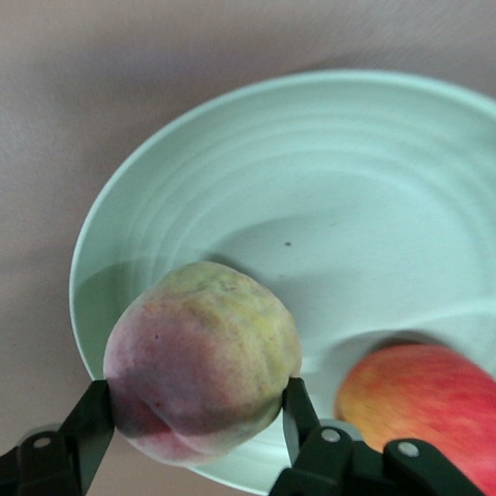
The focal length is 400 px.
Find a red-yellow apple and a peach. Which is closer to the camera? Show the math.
Red-yellow apple: at (422, 392), depth ≈ 16.3 cm
Peach: at (204, 351), depth ≈ 12.8 cm
Compare the depths: 12.8 < 16.3
Closer to the camera: peach
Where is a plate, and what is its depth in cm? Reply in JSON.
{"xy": [382, 198], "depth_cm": 16.9}
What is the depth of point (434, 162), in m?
0.157
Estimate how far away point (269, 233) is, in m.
0.184
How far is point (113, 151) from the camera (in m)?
0.179
